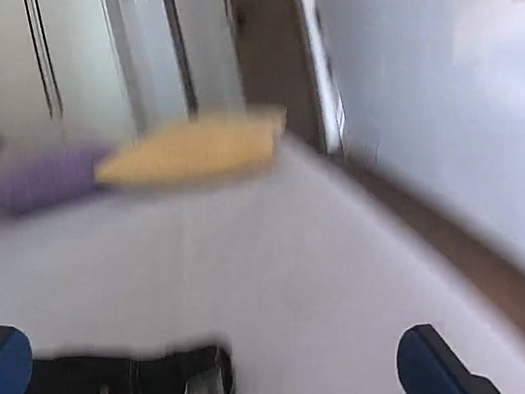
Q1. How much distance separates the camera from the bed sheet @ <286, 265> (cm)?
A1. 58.1 centimeters.

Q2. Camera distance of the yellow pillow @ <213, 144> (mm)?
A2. 1018 millimeters.

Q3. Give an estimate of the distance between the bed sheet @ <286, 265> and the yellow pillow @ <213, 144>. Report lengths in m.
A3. 0.494 meters.

